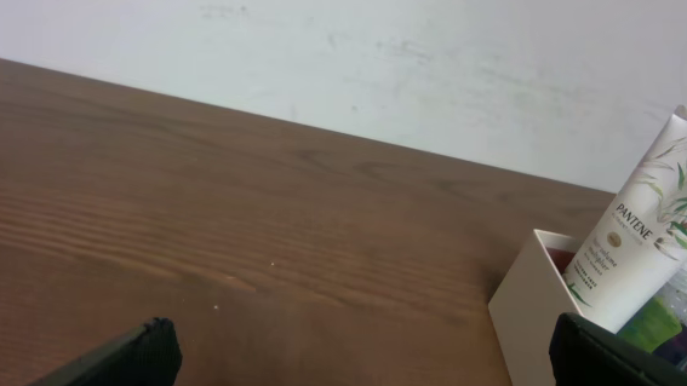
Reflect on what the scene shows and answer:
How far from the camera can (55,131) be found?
449mm

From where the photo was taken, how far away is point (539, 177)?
645mm

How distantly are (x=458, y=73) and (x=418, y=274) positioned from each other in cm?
32.5

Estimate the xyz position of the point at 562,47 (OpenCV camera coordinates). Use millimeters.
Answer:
(306, -203, 537)

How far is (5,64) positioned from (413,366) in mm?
669

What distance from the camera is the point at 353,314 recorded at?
0.32 m

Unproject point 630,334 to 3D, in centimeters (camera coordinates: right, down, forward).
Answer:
(20.6, 10.2, 27.2)

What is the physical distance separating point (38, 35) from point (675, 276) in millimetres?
766

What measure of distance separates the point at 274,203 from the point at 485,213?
270mm

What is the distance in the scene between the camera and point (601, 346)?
0.07 meters

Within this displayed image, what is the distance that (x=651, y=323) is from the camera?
0.26 m

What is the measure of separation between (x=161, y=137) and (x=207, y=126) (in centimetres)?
6.8

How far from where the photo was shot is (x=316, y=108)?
0.60 metres

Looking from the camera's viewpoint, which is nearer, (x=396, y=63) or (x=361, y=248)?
(x=361, y=248)

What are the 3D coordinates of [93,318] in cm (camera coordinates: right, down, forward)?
(-16.8, 8.5, 26.7)

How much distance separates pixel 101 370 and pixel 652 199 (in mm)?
285

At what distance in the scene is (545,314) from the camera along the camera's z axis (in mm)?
268

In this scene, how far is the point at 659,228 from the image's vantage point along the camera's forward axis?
224mm

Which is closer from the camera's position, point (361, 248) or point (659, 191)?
point (659, 191)

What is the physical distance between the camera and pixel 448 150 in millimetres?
625

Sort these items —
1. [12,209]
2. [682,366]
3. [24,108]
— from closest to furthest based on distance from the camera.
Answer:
[682,366] → [12,209] → [24,108]

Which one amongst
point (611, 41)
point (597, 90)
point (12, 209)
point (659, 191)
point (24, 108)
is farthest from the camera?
point (597, 90)

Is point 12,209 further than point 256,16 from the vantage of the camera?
No
